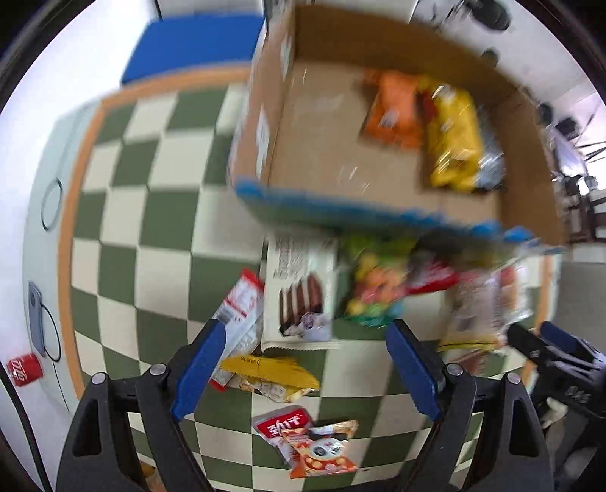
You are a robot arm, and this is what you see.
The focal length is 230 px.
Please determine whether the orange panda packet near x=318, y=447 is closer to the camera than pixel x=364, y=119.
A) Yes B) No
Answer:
A)
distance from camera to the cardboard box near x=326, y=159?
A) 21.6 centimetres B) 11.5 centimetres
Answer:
A)
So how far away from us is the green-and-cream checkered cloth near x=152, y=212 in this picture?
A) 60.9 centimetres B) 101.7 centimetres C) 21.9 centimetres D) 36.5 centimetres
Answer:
C)
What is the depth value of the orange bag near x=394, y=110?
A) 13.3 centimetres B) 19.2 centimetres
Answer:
B)
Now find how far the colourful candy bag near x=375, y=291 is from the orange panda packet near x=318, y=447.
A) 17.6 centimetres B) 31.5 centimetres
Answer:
A)
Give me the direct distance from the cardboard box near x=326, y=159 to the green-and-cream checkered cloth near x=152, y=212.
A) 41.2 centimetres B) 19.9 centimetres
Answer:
B)
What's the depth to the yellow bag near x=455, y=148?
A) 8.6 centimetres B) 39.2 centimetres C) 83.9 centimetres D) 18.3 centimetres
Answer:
D)
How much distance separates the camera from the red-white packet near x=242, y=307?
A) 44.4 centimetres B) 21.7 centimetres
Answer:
B)
